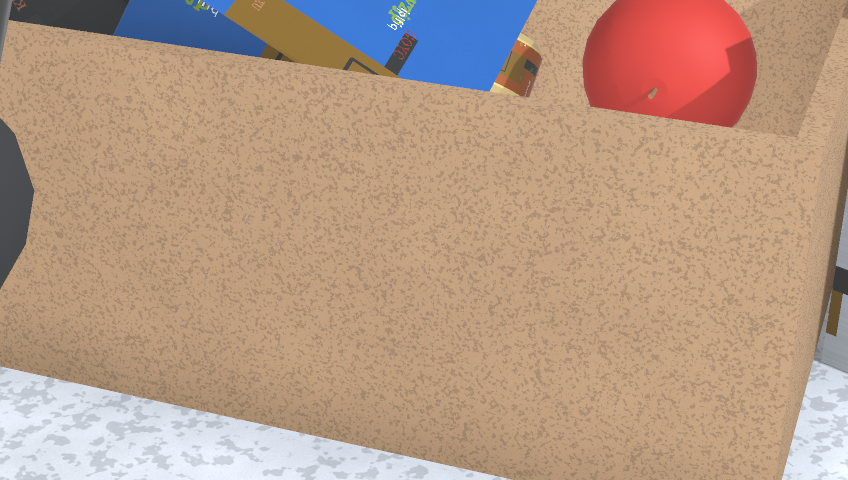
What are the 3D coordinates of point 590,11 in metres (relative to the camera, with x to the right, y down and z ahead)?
(0.092, -0.126, 0.887)

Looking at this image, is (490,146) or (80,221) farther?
(80,221)

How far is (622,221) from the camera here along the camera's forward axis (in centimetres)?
60.9

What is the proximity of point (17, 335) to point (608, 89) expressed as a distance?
29.9cm

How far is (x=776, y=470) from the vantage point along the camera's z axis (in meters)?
0.635

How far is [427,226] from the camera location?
2.099ft

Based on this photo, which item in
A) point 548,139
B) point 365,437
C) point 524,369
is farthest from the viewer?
point 365,437

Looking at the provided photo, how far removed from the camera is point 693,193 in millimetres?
594

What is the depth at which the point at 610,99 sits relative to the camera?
764 mm

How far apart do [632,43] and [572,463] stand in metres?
0.207

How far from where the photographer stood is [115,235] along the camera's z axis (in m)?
0.695

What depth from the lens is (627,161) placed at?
0.598m

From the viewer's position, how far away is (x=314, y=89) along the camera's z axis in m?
0.630

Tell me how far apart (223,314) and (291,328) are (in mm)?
32

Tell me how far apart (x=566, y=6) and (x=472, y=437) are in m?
0.307

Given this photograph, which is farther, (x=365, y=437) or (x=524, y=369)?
(x=365, y=437)

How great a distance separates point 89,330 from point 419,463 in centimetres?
16.3

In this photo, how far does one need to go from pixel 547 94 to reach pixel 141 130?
1.037ft

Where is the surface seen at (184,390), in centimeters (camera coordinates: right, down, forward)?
(-10.8, 6.8, 72.0)

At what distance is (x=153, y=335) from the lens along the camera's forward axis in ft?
2.338

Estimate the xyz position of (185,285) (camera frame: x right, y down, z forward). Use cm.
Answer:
(-10.3, 2.0, 69.4)

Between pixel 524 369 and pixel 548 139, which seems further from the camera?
pixel 524 369

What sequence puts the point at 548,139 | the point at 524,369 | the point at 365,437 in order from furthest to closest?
the point at 365,437 > the point at 524,369 > the point at 548,139
